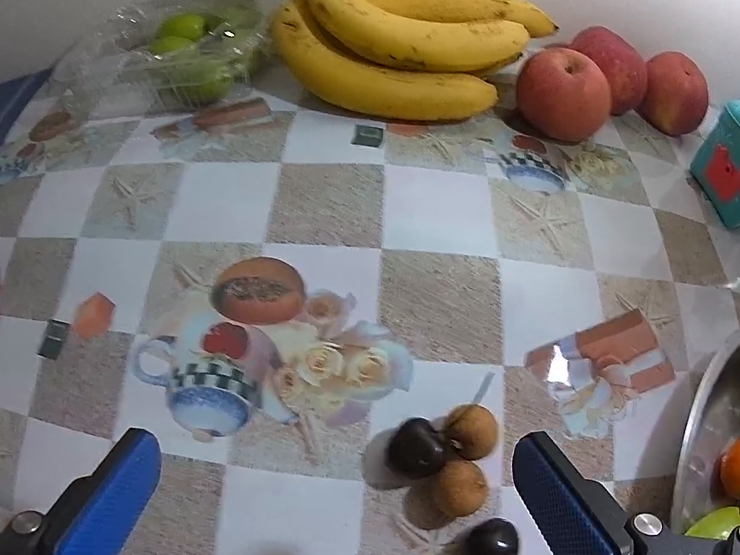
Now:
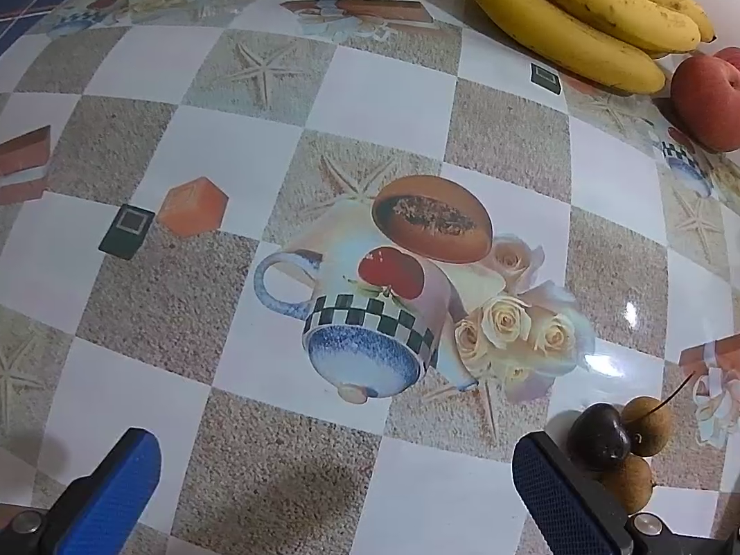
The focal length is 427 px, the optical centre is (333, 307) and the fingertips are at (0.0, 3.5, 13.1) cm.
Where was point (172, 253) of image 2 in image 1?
[81, 351]
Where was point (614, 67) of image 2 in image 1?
[432, 101]
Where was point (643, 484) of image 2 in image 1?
[464, 486]
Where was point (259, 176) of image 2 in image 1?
[133, 285]
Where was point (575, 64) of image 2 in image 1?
[396, 111]
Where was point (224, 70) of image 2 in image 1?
[106, 203]
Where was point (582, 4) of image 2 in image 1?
[386, 55]
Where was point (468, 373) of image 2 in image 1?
[288, 409]
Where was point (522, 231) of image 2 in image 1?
[333, 284]
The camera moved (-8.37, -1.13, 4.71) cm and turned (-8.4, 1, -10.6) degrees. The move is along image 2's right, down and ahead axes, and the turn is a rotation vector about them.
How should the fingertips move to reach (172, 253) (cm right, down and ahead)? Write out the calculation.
Same point in image 1: (81, 351)
Lens distortion: too large to triangulate
Depth ≈ 16.9 cm
Right of the camera ≈ -6.7 cm
Down from the camera ≈ -2.3 cm
From the fingertips = (right, down, depth) - fingertips = (-6.7, -2.3, 16.9) - (0.0, 3.5, 13.1) = (-6.7, -5.8, 3.8) cm
Would the fingertips close on that exact spot? no
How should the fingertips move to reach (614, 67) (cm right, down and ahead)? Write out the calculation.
Same point in image 1: (432, 101)
Lens distortion: too large to triangulate
Depth ≈ 19.0 cm
Right of the camera ≈ 17.5 cm
Down from the camera ≈ -14.8 cm
From the fingertips = (right, down, depth) - fingertips = (17.5, -14.8, 19.0) - (0.0, 3.5, 13.1) = (17.5, -18.3, 5.9) cm
Would the fingertips close on that exact spot? no
